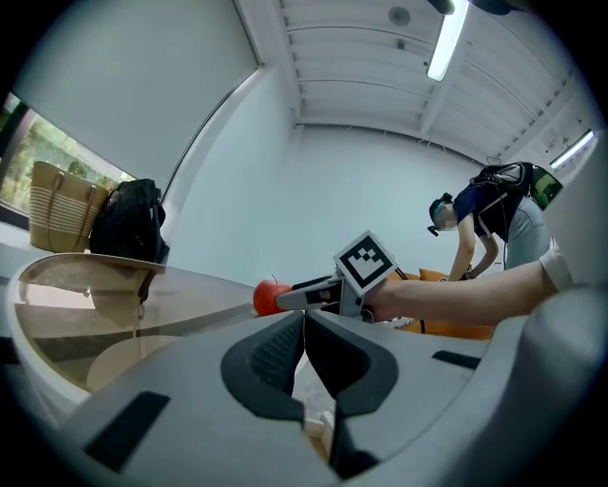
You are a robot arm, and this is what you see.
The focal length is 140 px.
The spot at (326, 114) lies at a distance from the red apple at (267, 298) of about 280 centimeters.
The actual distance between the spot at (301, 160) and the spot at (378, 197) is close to 114 centimeters.
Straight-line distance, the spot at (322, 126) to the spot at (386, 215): 178 centimeters.
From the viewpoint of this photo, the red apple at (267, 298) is 25 centimeters away.
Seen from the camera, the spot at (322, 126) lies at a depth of 199 centimeters.
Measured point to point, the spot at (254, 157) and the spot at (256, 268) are 112 centimeters apart.
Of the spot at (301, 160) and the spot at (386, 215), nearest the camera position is the spot at (386, 215).
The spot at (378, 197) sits 161 centimeters from the camera.
